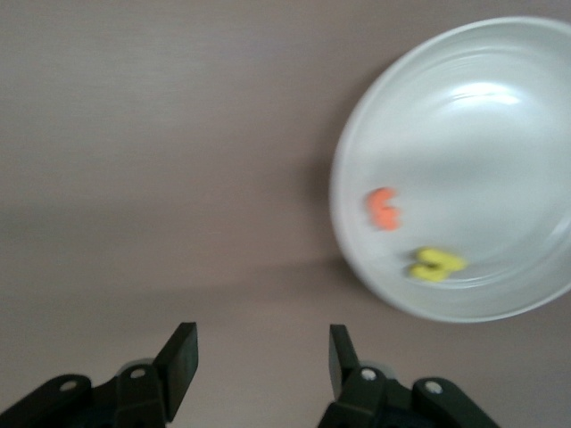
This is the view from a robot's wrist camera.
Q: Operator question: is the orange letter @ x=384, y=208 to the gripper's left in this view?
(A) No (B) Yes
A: A
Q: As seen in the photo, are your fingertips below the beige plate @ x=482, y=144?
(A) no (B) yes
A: B
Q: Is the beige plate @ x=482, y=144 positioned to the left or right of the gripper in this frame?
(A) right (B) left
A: A
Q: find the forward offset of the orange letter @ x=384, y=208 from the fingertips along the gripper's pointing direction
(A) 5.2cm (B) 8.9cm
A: B
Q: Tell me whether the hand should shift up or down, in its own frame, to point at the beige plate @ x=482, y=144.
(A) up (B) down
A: A
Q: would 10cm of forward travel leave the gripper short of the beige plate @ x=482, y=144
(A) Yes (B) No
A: B
